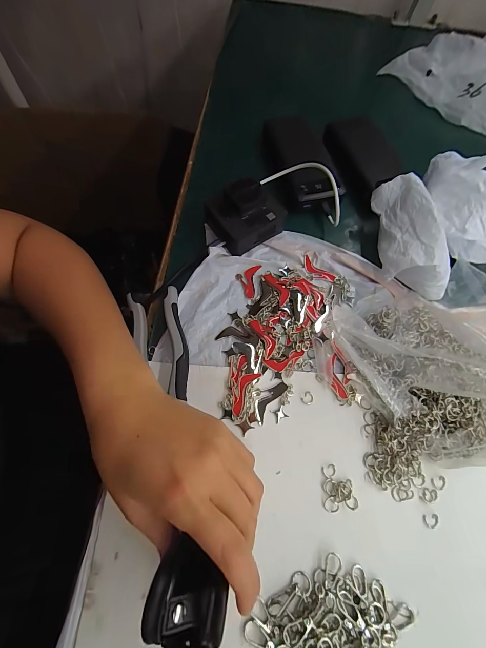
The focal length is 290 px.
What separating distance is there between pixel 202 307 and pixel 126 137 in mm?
705

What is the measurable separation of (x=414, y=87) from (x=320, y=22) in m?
0.298

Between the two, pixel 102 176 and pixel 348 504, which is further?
pixel 102 176

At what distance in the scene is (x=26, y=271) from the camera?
0.829ft

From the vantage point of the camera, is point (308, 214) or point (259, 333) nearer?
point (259, 333)

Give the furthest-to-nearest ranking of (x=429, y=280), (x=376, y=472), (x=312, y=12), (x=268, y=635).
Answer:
(x=312, y=12)
(x=429, y=280)
(x=376, y=472)
(x=268, y=635)

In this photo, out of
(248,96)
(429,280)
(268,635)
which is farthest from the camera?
(248,96)

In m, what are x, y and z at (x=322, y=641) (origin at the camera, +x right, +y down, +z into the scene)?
(0.060, 0.237, 0.214)

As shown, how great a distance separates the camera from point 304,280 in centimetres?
34.2

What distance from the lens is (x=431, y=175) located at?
14.15 inches

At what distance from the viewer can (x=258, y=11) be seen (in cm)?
57.3

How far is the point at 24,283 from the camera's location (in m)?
0.251

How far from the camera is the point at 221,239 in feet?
1.149

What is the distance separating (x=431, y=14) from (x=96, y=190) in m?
0.912

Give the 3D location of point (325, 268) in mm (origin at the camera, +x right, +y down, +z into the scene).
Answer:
(100, -67, 348)

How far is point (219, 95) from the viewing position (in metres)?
0.771

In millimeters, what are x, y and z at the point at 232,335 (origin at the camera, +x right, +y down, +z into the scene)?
(-11, 13, 313)

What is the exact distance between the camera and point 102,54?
0.840 meters

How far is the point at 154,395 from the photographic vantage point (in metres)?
0.206

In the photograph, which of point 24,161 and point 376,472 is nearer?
point 376,472

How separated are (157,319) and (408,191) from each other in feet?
1.053

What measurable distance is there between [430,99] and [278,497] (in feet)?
2.070

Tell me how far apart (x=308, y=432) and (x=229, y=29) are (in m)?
0.816
